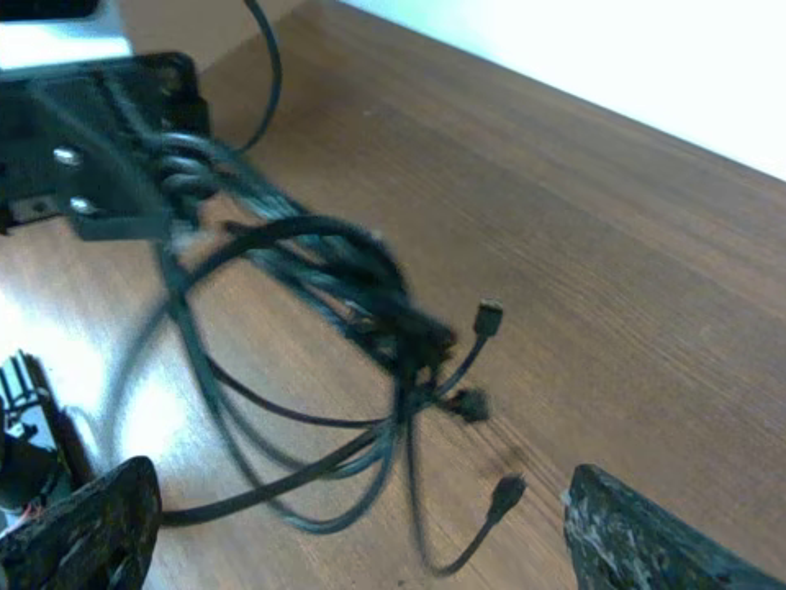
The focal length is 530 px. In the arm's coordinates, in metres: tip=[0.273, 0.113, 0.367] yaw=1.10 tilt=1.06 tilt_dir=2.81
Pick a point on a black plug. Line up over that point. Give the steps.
Black plug: at (508, 492)
Where the gripper would land: below the picture
Gap right in the picture ~ 0.026 m
Gap up in the picture ~ 0.095 m
Picture right, in the arm's axes = (cos(yaw), sin(yaw)) = (cos(1.10), sin(1.10)) = (0.454, 0.891)
Picture up, in the arm's axes = (-sin(yaw), cos(yaw)) = (-0.891, 0.454)
Move = gap right * picture right + gap up * picture up = 0.026 * (0.454, 0.891) + 0.095 * (-0.891, 0.454) = (-0.073, 0.066) m
Goal = tip + move = (0.273, 0.113) + (-0.073, 0.066) = (0.200, 0.179) m
Distance to move = sqrt((-0.073)**2 + 0.066**2) = 0.098 m
Lined up before moving (within 0.02 m)? 0.098 >= 0.02, so no
